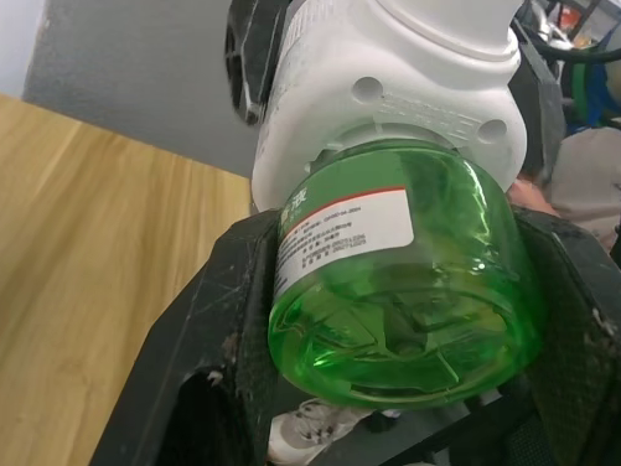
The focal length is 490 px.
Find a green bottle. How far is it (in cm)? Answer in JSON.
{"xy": [409, 304], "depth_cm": 6.6}
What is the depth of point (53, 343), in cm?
29.5
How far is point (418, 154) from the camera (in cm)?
7.8
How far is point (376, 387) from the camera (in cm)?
7.8
